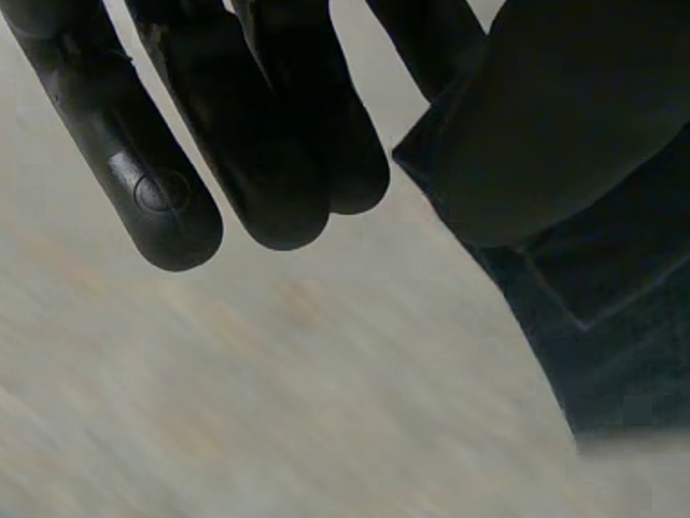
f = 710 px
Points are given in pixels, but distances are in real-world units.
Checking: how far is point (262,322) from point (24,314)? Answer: 242 millimeters.
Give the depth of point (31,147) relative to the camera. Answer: 703 millimeters.
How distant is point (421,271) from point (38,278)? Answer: 376 millimeters.
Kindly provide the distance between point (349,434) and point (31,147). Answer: 417 millimeters.
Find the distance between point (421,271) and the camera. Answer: 649 millimeters.
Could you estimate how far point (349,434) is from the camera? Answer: 663 millimeters.
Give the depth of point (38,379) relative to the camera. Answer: 707 millimeters.
